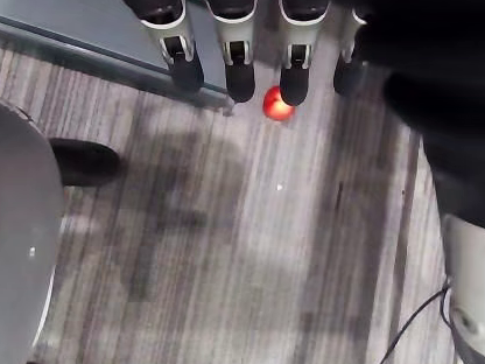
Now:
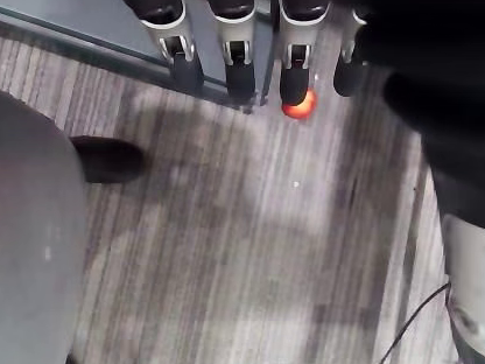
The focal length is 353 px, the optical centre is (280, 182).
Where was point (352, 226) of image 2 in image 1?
[339, 231]
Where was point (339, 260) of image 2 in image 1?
[326, 266]
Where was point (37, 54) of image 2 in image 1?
[10, 57]
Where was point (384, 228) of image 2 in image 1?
[372, 232]
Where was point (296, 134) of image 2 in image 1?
[279, 136]
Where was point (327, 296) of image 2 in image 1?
[314, 304]
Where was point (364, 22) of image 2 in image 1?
on the gripper
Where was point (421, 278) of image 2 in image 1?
[413, 284]
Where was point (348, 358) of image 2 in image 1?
out of view
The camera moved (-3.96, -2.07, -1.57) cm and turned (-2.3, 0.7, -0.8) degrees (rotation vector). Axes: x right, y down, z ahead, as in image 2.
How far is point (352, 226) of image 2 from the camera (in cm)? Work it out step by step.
Match in image 1: (339, 231)
Lens distortion: small
With the camera's turn undone = (339, 231) rotated by (2.3, -0.7, 0.8) degrees = (334, 217)
Disparity in x = 334 - 352 = -18 px
Pixels from centre = 334 - 280 = 54 px
Depth = (focal length * move right - pixels from centre * move ahead) / disparity = (353 * (-3.96) - 54 * (-1.57)) / (-18) = (-1397.88 - (-84.78)) / (-18) = -1313.1 / (-18) = 72.9 cm
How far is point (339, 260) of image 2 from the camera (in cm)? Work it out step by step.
Match in image 1: (326, 266)
Lens distortion: small
With the camera's turn undone = (326, 266) rotated by (2.3, -0.7, 0.8) degrees = (320, 252)
Disparity in x = 320 - 339 = -19 px
Pixels from centre = 320 - 280 = 40 px
Depth = (focal length * move right - pixels from centre * move ahead) / disparity = (353 * (-3.96) - 40 * (-1.57)) / (-19) = (-1397.88 - (-62.8)) / (-19) = -1335.08 / (-19) = 70.3 cm
